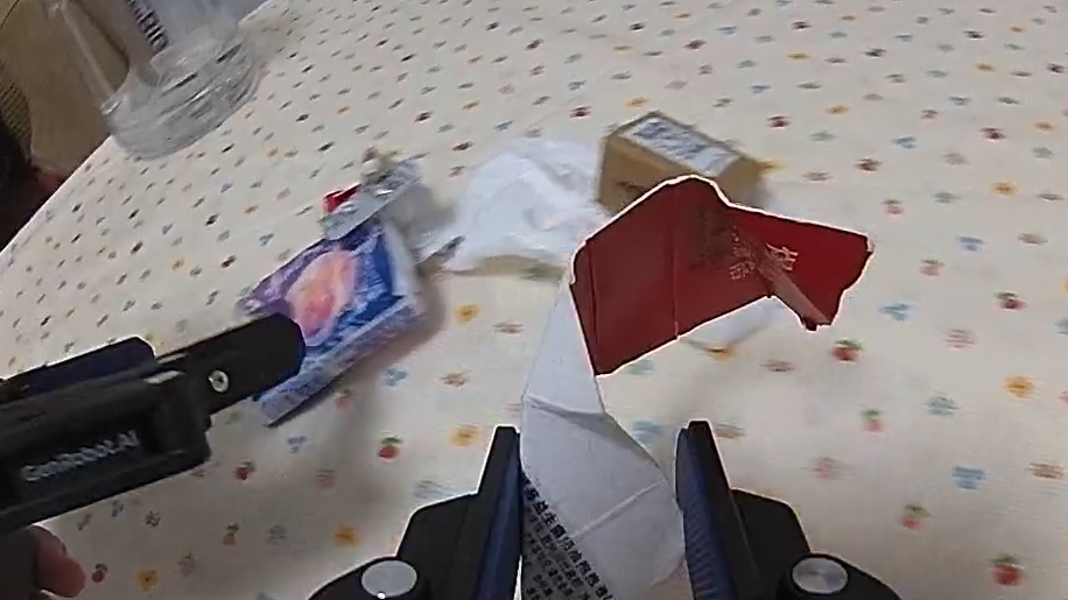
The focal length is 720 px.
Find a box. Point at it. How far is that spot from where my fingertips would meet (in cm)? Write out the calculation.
Where the fingertips would meet: at (601, 457), depth ≈ 12.9 cm
Box: at (644, 152), depth ≈ 22.7 cm
Forward = object depth − fingertip depth = 22.7 − 12.9 = 9.8 cm
Right of the fingertips ≈ 1.4 cm
Down from the fingertips ≈ -7.1 cm
Total distance = √(forward² + right² + down²) = √(9.8² + 1.4² + (-7.1)²) = 12.2 cm
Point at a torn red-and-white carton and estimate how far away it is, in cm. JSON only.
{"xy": [683, 256], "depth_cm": 15.9}
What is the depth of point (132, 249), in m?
0.340
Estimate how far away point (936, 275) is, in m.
0.212
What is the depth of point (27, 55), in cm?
53.8
